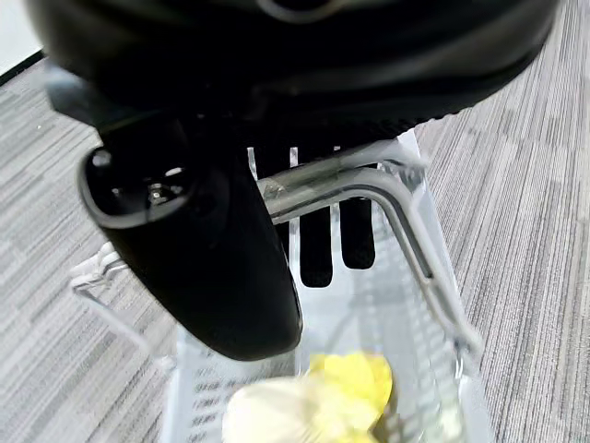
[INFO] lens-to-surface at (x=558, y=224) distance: 652 millimeters
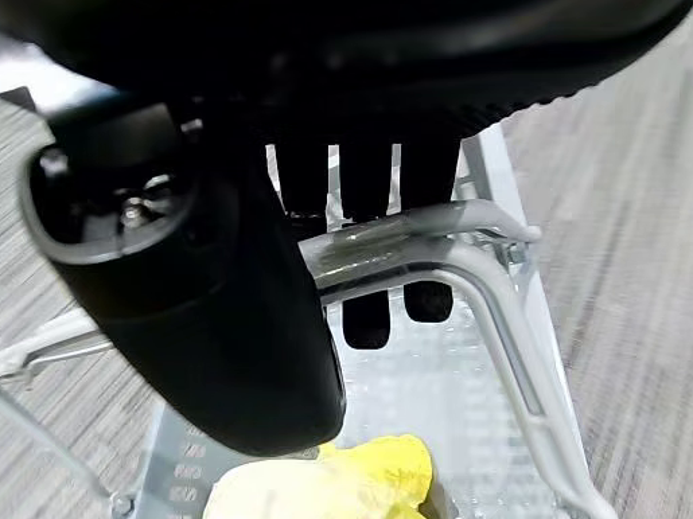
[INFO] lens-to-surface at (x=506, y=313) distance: 95 millimeters
